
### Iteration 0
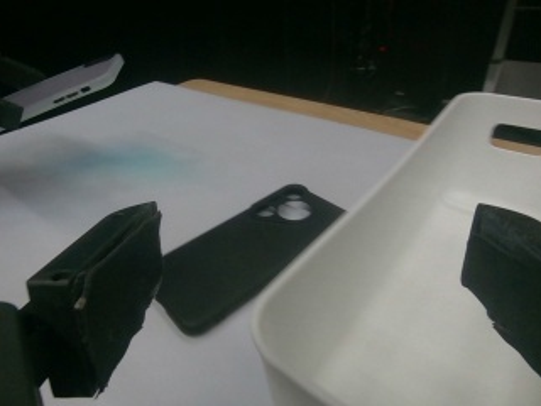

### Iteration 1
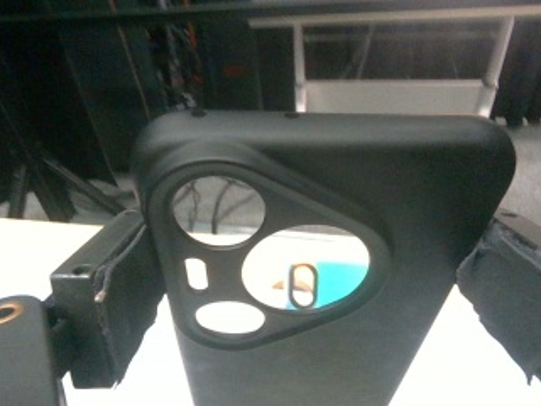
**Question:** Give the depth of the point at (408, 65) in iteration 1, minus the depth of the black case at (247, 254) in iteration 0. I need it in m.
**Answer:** 1.376 m

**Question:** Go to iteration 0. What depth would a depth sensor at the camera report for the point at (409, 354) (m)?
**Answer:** 0.213 m

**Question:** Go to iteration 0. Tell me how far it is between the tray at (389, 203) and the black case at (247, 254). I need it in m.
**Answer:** 0.117 m

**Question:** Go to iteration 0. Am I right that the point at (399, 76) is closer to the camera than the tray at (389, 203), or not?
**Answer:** no

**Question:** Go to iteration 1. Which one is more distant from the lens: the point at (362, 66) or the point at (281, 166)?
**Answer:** the point at (362, 66)

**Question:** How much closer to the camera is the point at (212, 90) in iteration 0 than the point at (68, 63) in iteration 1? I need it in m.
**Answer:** 0.575 m

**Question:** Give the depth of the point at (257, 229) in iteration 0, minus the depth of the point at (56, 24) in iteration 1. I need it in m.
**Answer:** -0.734 m

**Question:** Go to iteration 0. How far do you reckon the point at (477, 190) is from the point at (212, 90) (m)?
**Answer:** 0.502 m

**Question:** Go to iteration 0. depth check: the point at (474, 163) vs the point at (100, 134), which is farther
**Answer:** the point at (100, 134)

